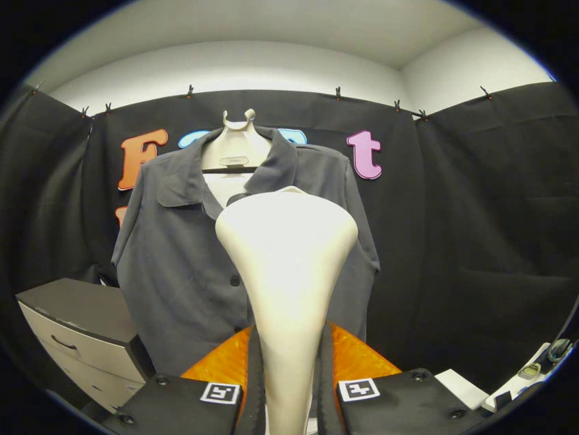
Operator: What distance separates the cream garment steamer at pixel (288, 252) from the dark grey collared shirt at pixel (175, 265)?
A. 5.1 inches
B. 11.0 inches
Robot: B.
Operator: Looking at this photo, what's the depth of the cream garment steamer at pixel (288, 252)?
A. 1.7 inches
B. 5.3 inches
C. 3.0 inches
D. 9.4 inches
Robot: B.
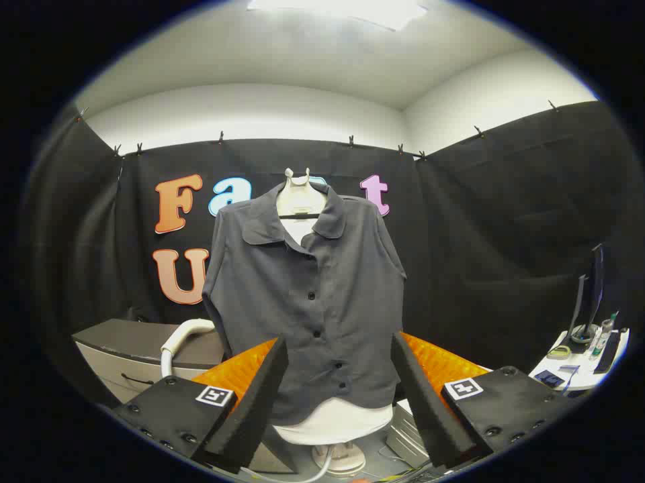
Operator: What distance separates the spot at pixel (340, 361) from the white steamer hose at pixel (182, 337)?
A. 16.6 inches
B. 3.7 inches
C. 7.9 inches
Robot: A.
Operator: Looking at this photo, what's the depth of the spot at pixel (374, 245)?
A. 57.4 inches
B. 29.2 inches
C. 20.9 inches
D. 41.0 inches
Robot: C.
